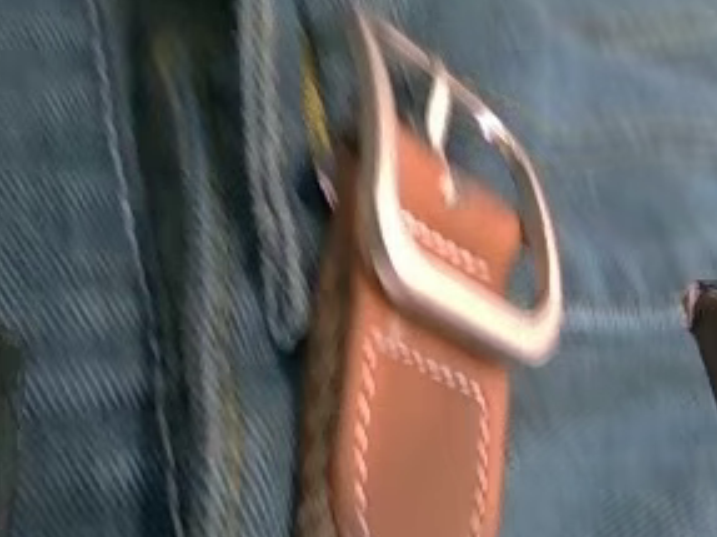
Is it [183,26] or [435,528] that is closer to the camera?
[435,528]

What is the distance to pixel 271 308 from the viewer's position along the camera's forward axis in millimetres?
121

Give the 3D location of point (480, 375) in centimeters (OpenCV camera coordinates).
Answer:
(1.5, 1.3, 12.7)

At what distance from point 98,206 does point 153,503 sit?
0.133 feet

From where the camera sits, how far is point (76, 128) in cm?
13.4

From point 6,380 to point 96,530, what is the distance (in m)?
0.027

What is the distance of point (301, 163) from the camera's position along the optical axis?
0.127 meters

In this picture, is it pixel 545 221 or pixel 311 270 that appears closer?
pixel 311 270

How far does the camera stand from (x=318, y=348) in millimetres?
118

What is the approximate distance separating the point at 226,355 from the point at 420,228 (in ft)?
0.095

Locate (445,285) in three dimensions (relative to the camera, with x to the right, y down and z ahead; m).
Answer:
(0.011, 0.002, 0.122)

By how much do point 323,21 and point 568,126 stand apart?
3.13 inches

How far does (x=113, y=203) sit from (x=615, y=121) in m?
0.120

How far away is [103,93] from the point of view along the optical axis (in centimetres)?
13.7

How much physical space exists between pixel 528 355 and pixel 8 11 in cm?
8.6

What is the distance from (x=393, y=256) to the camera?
0.387 feet

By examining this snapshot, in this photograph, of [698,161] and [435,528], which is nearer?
[435,528]

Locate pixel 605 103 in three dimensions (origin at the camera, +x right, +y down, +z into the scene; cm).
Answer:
(5.2, -3.5, 21.4)

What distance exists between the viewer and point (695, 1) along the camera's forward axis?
26.4 cm

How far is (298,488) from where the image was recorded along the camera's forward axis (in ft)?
0.369

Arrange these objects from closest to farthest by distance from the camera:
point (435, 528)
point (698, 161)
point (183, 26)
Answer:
point (435, 528), point (183, 26), point (698, 161)

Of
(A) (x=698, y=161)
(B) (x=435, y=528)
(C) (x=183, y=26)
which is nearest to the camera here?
(B) (x=435, y=528)

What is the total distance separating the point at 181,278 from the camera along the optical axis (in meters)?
0.122
